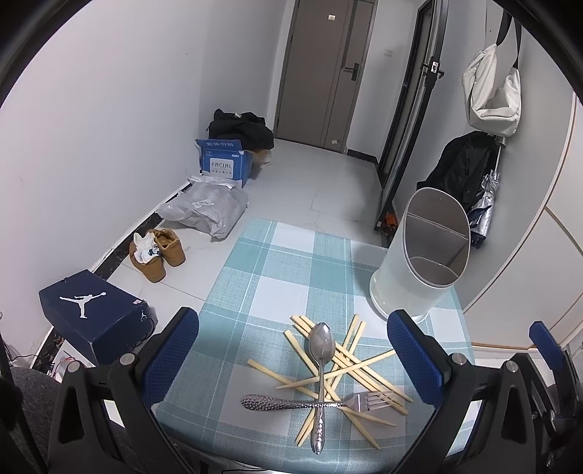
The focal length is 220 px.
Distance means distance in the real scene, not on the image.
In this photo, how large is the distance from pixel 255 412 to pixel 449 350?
0.303 metres

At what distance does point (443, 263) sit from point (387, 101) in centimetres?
235.9

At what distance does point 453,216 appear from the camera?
259 mm

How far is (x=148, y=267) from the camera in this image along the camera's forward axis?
2.332 ft

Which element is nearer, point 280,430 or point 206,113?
point 280,430

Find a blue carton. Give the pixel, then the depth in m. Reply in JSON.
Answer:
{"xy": [224, 162], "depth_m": 1.245}

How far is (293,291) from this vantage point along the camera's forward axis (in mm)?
324

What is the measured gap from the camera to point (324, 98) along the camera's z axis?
202.2cm

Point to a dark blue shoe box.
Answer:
(95, 314)

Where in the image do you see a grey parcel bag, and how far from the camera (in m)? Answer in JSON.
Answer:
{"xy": [208, 208], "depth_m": 0.927}

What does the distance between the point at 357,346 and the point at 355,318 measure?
0.043m

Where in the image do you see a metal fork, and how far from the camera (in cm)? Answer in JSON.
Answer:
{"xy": [328, 403], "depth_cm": 20.3}

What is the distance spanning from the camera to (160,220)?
1010 millimetres

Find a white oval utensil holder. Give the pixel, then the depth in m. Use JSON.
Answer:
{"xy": [419, 263], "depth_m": 0.247}

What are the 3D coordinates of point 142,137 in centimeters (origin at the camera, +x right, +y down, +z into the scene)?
(-62.6, -47.0, 71.1)

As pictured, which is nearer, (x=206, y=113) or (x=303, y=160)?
(x=206, y=113)

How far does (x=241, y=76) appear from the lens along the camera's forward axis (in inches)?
52.06

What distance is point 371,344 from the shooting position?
274 mm

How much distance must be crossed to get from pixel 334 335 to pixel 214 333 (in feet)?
0.507

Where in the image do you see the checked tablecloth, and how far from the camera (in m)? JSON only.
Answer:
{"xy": [262, 292], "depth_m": 0.314}

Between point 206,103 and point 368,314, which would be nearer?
point 368,314

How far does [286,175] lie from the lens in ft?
5.313

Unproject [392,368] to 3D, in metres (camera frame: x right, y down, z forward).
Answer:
(0.137, 0.161, 0.248)
